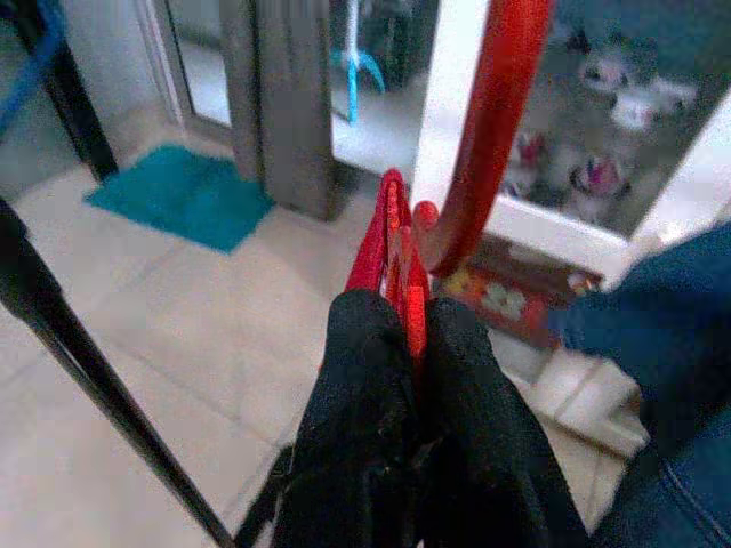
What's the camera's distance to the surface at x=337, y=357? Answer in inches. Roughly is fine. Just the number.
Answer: 3
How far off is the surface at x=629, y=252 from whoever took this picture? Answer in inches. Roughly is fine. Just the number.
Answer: 23
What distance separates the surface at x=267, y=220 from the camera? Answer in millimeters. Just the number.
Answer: 1259
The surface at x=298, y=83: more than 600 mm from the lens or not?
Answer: yes
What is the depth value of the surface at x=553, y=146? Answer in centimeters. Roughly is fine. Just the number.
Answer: 72
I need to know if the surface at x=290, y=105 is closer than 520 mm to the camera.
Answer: no
